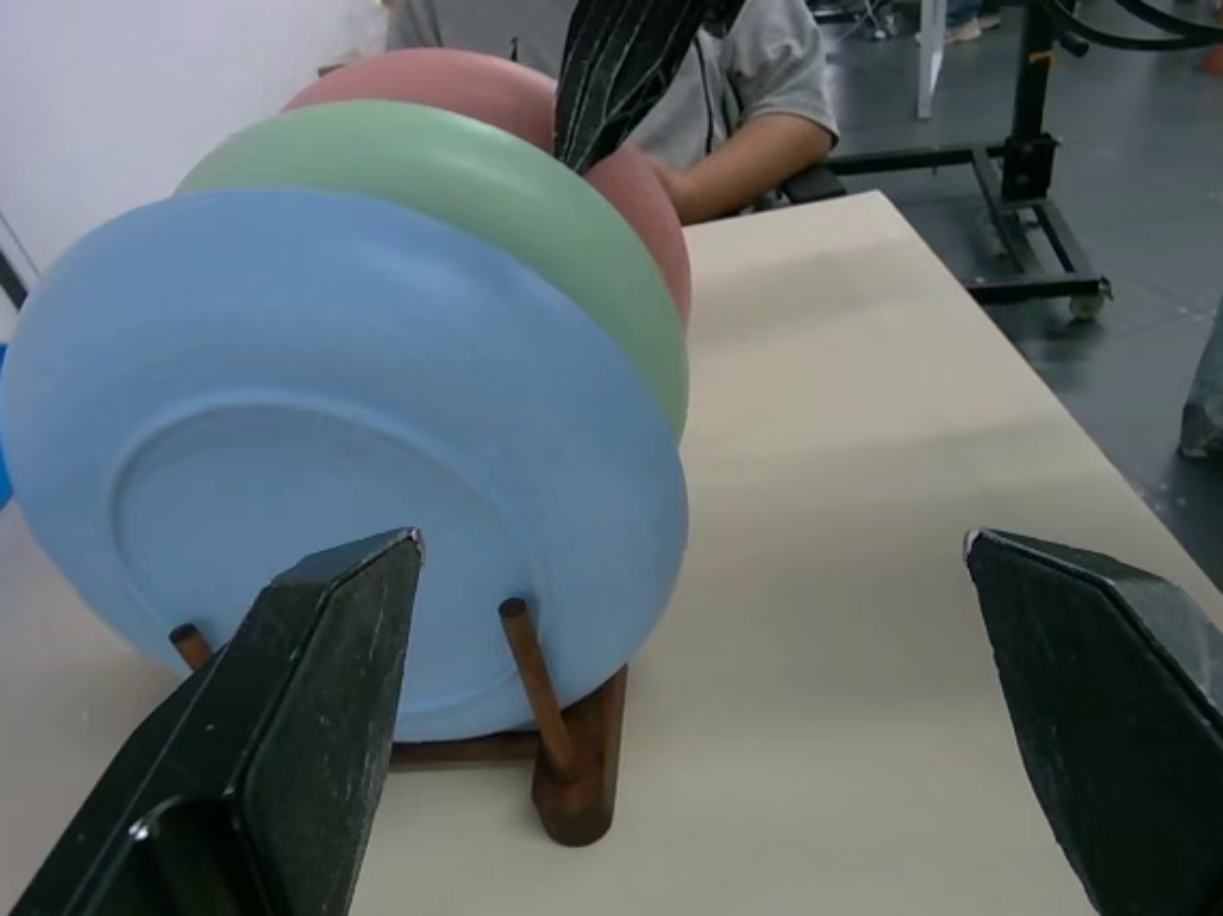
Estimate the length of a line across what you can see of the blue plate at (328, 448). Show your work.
Physical span ≈ 17.6 cm
Edges: (10, 343), (677, 565)
Apparent span = √((677 − 10)² + (565 − 343)²) = 703 px
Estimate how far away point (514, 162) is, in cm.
22.9
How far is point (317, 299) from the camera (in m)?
0.18
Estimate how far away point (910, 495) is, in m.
0.38
